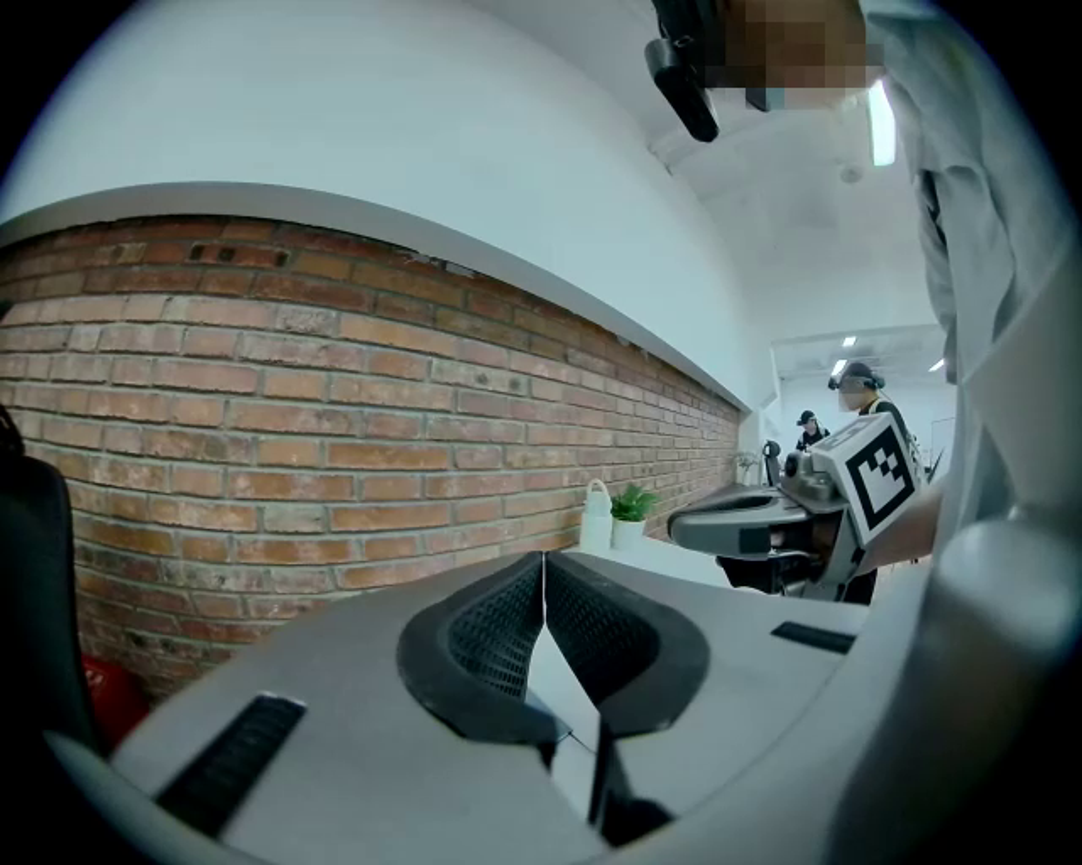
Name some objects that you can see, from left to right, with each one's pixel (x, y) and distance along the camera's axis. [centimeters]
1. white bottle: [597, 522], 64.1 cm
2. green potted plant: [631, 507], 72.1 cm

